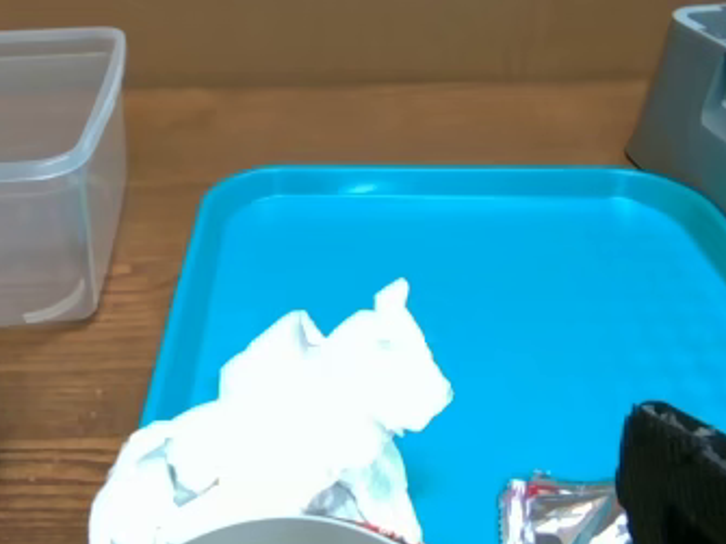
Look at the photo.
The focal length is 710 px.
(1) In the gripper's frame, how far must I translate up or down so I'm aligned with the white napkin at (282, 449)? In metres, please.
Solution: Down by 0.116 metres.
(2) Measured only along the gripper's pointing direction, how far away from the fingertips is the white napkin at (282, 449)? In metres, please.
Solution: 0.104 metres.
